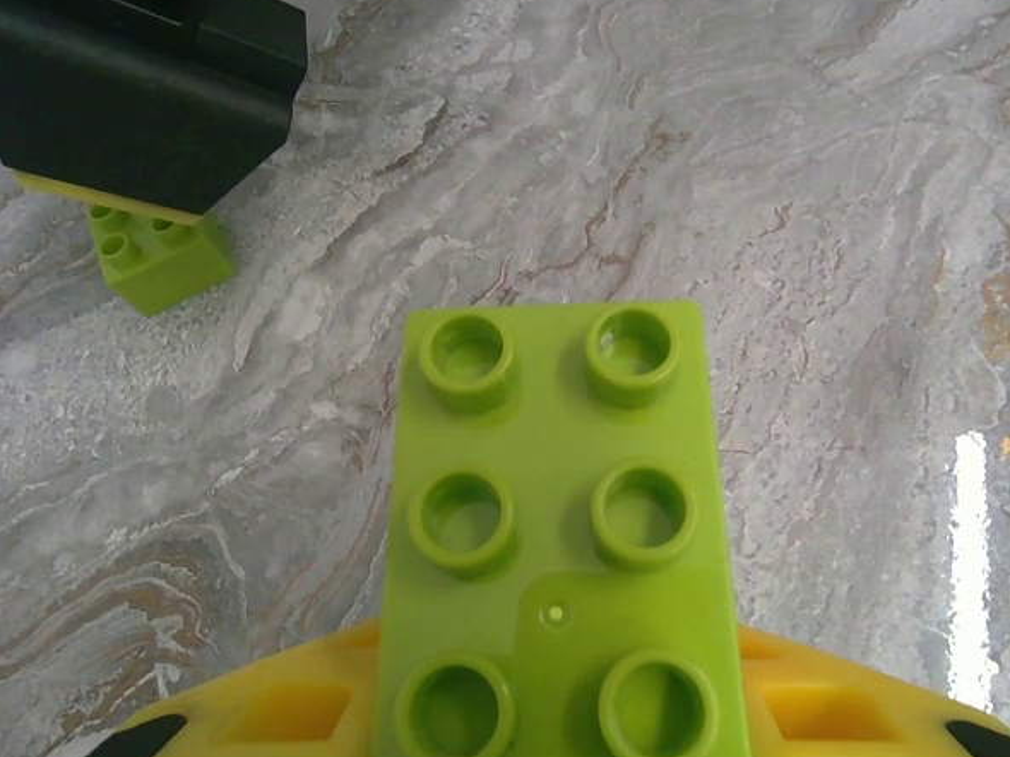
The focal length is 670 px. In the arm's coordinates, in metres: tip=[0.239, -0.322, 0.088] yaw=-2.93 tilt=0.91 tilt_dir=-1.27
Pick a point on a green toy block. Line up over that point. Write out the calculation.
Green toy block: pixel (555, 554)
Spot straight below the gripper: (563, 652)
Offset right in the image ≈ 0.004 m
Offset up in the image ≈ 0.004 m
Image right, in the arm's axes = (cos(yaw), sin(yaw)) = (cos(-2.93), sin(-2.93)) = (-0.978, -0.210)
Image up, in the arm's axes = (-sin(yaw), cos(yaw)) = (0.210, -0.978)
Move = offset right × image right + offset up × image up = 0.004 × (-0.978, -0.210) + 0.004 × (0.210, -0.978) = (-0.003, -0.005) m
Goal = tip + move = (0.239, -0.322) + (-0.003, -0.005) = (0.236, -0.327) m
Distance to move = √((-0.003)² + (-0.005)²) = 0.006 m
Lined up already (within 0.02 m)? 0.006 < 0.02, so yes
